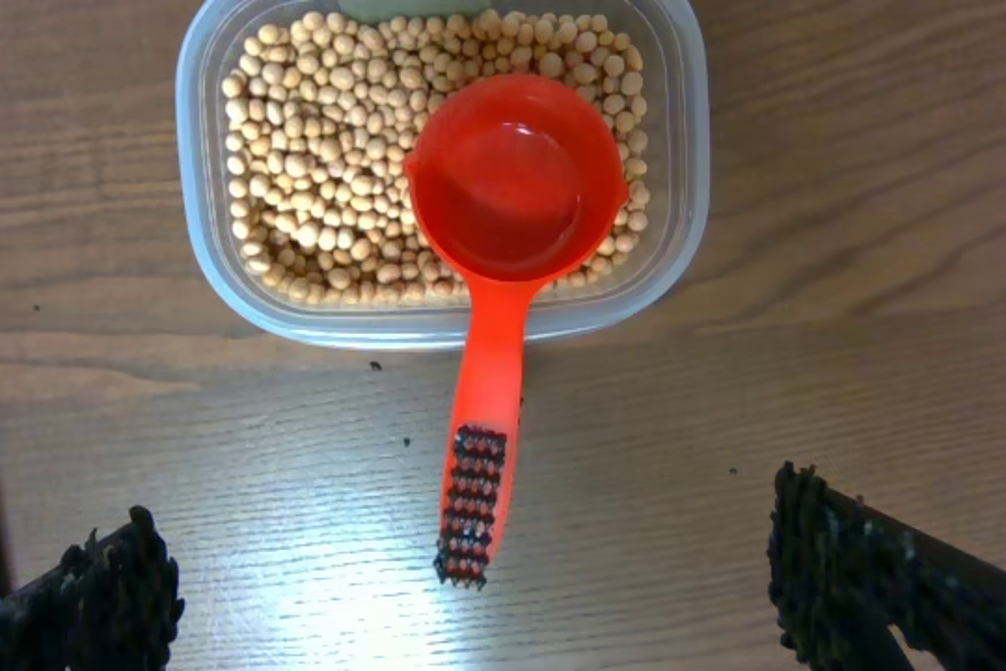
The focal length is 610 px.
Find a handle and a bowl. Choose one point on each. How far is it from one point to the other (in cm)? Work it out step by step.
Handle: pixel (485, 410), depth ~ 18.5 cm
Bowl: pixel (572, 310), depth ~ 19.7 cm
Gap in the image plane ~ 4.3 cm
Depth gap = 19.7 - 18.5 = 1.2 cm
Straight-line distance = sqrt(gap in the image plane**2 + depth gap**2) = sqrt(4.3**2 + 1.2**2) = 4.5 cm
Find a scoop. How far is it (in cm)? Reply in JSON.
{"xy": [518, 192], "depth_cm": 19.3}
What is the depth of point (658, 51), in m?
0.189
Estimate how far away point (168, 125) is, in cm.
24.9
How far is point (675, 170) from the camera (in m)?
0.190
